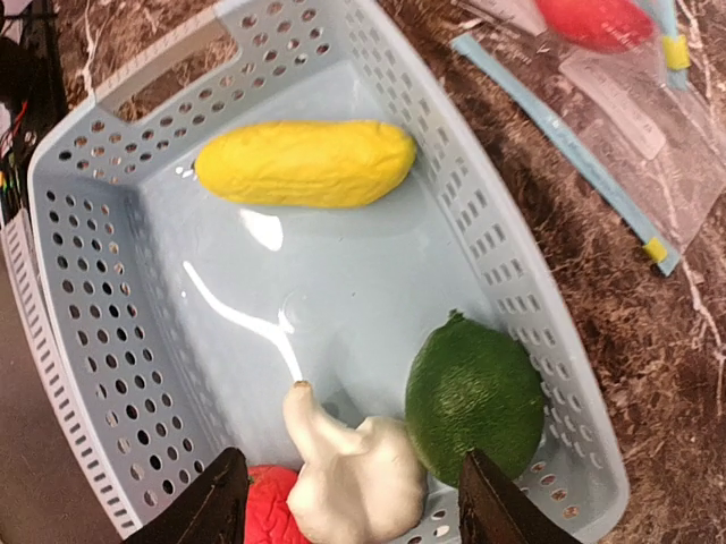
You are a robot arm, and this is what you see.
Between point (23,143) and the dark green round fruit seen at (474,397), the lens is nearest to the dark green round fruit seen at (474,397).
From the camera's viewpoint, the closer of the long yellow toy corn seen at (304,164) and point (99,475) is the long yellow toy corn seen at (304,164).
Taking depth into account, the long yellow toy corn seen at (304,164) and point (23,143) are 12.7 in apart.
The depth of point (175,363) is 8.8 in.
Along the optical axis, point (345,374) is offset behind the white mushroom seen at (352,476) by 1.5 in.
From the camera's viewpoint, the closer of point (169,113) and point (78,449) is point (169,113).
